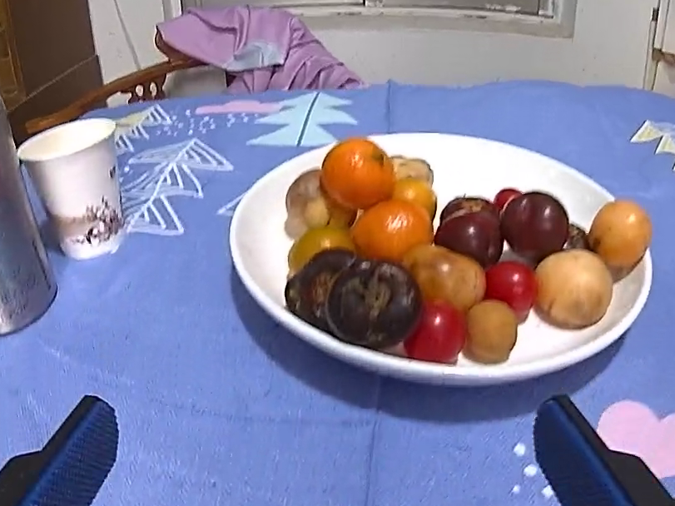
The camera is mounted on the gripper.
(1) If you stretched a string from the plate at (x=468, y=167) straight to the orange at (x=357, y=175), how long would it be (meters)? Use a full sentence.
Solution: Taking depth into account, the plate at (x=468, y=167) and the orange at (x=357, y=175) are 0.134 meters apart.
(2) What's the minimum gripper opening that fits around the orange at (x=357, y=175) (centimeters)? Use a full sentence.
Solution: To grasp the orange at (x=357, y=175), the gripper must open about 4.3 centimeters.
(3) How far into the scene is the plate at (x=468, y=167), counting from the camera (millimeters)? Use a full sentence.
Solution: The camera sees the plate at (x=468, y=167) at a depth of 384 millimeters.
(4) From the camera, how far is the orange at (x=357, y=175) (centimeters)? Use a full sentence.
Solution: The orange at (x=357, y=175) sits 29.0 centimeters from the camera.
